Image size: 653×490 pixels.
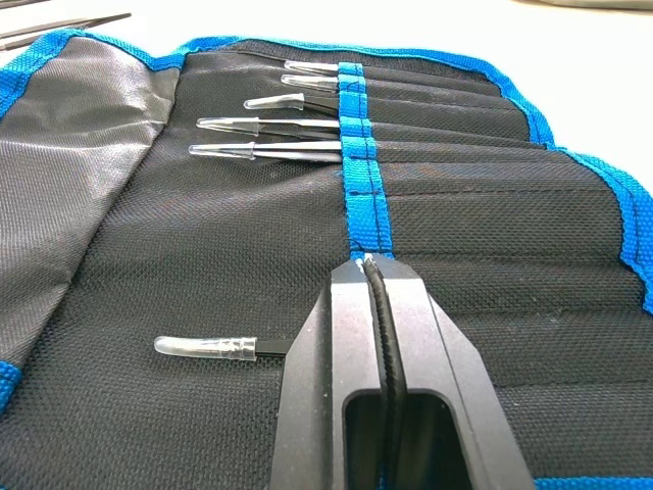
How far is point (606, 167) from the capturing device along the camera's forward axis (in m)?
0.14

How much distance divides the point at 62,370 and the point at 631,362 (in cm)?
14.6

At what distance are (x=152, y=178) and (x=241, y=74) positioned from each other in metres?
0.07

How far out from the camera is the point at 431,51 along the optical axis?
0.683 ft

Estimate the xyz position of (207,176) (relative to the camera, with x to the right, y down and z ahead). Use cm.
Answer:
(-4.2, -2.4, 14.3)

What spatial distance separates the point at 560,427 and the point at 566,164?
0.300ft

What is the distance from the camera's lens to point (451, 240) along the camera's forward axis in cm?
12.3

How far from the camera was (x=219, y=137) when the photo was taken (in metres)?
0.16

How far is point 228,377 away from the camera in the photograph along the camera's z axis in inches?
3.93

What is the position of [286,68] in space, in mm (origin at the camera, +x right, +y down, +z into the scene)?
(-19, -84, 192)

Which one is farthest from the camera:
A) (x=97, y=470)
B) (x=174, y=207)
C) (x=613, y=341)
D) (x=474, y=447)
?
(x=174, y=207)

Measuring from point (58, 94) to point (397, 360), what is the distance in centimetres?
15.8

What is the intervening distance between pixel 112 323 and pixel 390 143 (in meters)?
0.11

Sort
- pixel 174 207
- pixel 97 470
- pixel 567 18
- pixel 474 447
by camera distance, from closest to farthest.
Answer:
1. pixel 474 447
2. pixel 97 470
3. pixel 174 207
4. pixel 567 18

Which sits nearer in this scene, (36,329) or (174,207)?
(36,329)

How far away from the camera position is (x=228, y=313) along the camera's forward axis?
0.365ft

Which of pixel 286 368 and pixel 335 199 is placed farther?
pixel 335 199

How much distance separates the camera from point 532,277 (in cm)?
11.8

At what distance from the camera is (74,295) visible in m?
0.11

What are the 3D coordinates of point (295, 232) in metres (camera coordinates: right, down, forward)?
(-0.009, -0.003, 0.125)

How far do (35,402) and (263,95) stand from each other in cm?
13.8

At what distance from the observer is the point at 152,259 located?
0.388 feet

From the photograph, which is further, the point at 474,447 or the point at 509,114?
the point at 509,114
